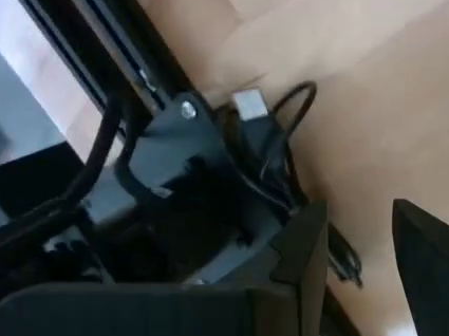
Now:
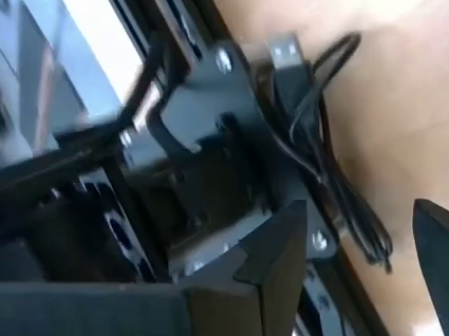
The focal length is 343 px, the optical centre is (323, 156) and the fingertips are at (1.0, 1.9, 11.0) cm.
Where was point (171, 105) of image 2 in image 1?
[136, 154]
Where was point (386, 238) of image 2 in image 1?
[354, 257]
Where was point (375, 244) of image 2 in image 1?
[345, 264]
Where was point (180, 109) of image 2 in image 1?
[146, 157]
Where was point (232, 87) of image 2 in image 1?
[198, 133]
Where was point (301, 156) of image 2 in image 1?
[271, 195]
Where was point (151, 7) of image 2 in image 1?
[107, 61]
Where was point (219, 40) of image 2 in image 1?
[182, 92]
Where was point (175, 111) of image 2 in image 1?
[141, 159]
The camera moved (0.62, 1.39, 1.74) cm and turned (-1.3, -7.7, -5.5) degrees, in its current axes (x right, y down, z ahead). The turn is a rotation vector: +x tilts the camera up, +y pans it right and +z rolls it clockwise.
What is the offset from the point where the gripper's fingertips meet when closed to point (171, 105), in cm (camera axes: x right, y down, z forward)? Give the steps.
In image 1: (136, 154)
Lens distortion: small
Without the rotation = (136, 154) rotated by (1.3, 7.7, 5.5) degrees = (193, 132)
Shift in y = 132 - 105 = 27 px
Pixels from centre = 132 - 156 = -24 px
Depth = (focal length × move down - pixels from centre × move ahead) / shift = (343 × 1.39 - (-24) × 1.74) / 27 = (476.77 - (-41.76)) / 27 = 518.53 / 27 = 19.2 cm
Right of the camera = (x - centre x) × depth / focal length = (171 - 323) × 19.2 / 343 = -8.5 cm
Down from the camera = (y - centre y) × depth / focal length = (105 - 156) × 19.2 / 343 = -2.9 cm
Offset = (right, down, depth) - fingertips = (-8.5, -2.9, 19.2) - (1.0, 1.9, 11.0) = (-9.5, -4.8, 8.2) cm
Is that point where the fingertips would close? no
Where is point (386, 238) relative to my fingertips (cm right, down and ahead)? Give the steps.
In image 1: (354, 257)
Lens distortion: small
Without the rotation = (354, 257) rotated by (1.3, 7.7, 5.5) degrees = (391, 255)
Shift in y = 255 - 238 = 17 px
Pixels from centre = 255 - 156 = 99 px
Depth = (focal length × move down - pixels from centre × move ahead) / shift = (343 × 1.39 - 99 × 1.74) / 17 = (476.77 - 172.26) / 17 = 304.51 / 17 = 17.9 cm
Right of the camera = (x - centre x) × depth / focal length = (386 - 323) × 17.9 / 343 = 3.3 cm
Down from the camera = (y - centre y) × depth / focal length = (238 - 156) × 17.9 / 343 = 4.3 cm
Offset = (right, down, depth) - fingertips = (3.3, 4.3, 17.9) - (1.0, 1.9, 11.0) = (2.3, 2.4, 6.9) cm
Is that point where the fingertips would close? no
